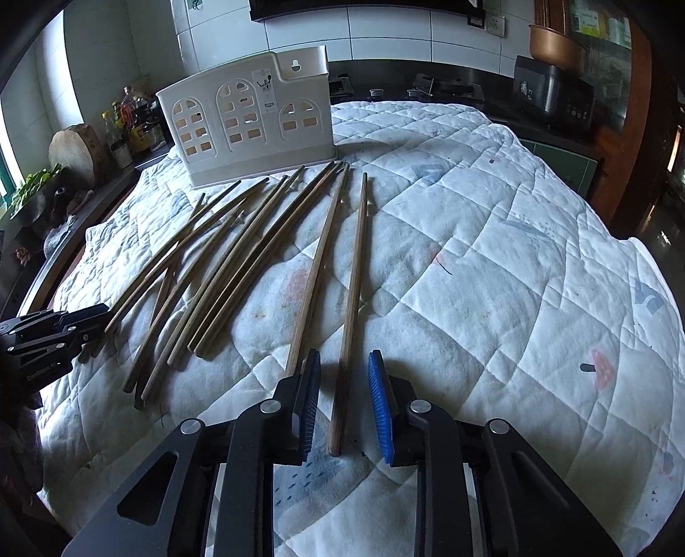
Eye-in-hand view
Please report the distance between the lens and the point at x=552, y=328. That's 12.6 cm.
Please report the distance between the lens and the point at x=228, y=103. That's 20.4 cm.
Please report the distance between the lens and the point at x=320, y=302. That's 15.8 cm.
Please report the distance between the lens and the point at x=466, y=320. That's 14.0 cm.
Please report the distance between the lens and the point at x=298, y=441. That's 6.6 cm.
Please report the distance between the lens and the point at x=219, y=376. That's 13.1 cm.
